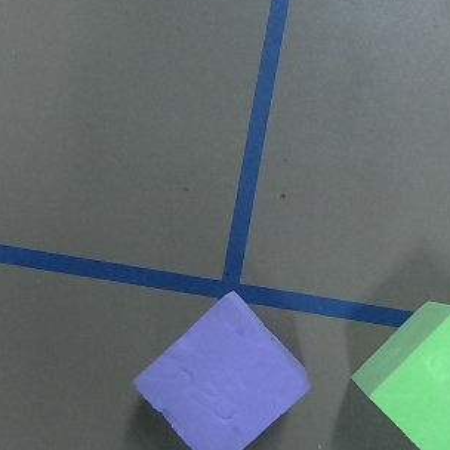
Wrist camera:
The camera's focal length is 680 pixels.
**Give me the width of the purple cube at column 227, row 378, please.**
6.3 cm

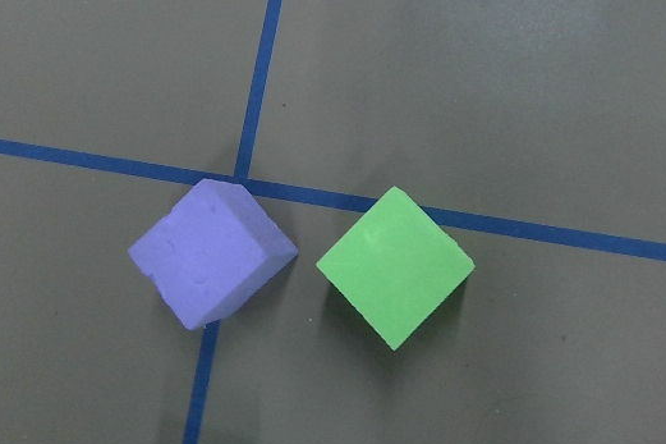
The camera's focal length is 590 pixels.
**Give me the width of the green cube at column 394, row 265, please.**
6.0 cm

